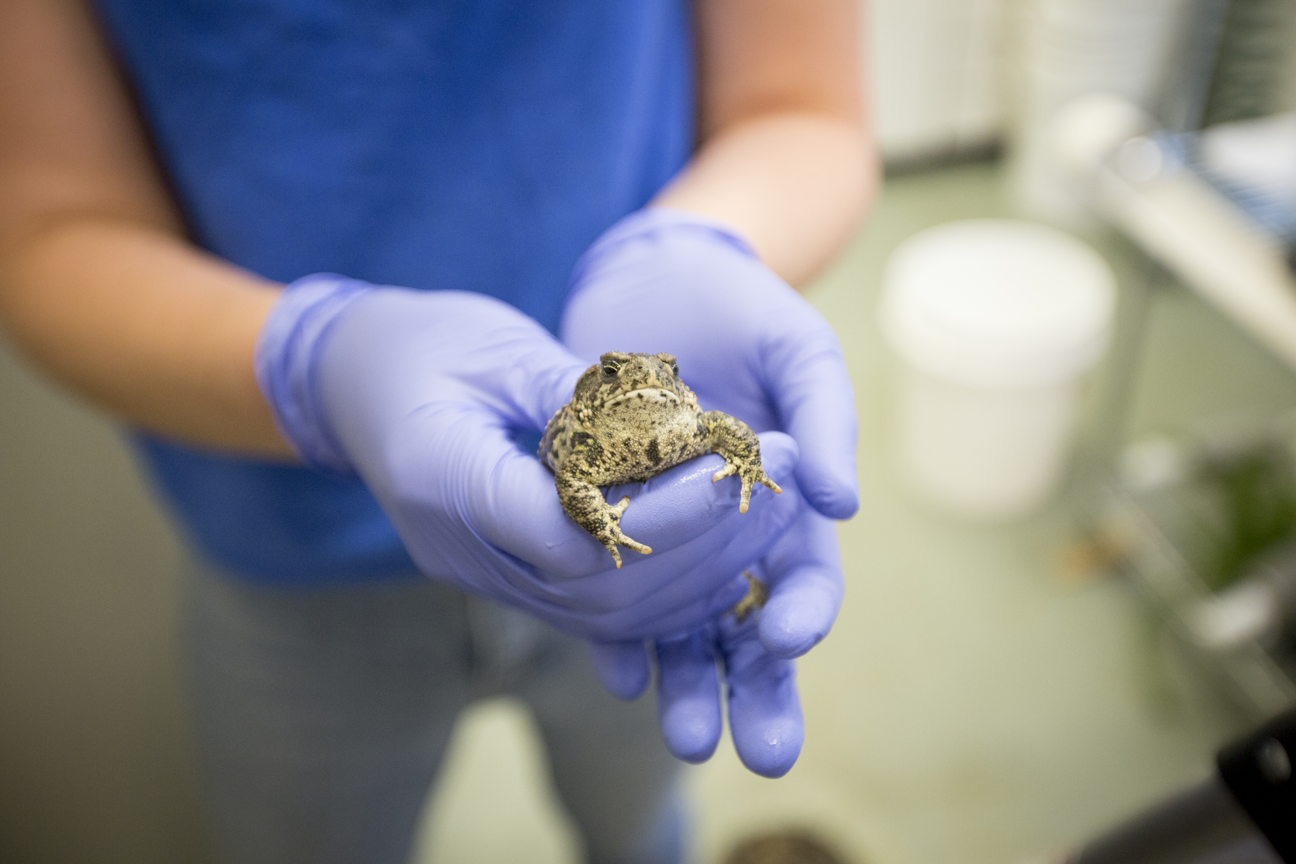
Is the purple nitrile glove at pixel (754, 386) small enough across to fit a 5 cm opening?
no
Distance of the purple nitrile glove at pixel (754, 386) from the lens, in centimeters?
44.0 cm, roughly.
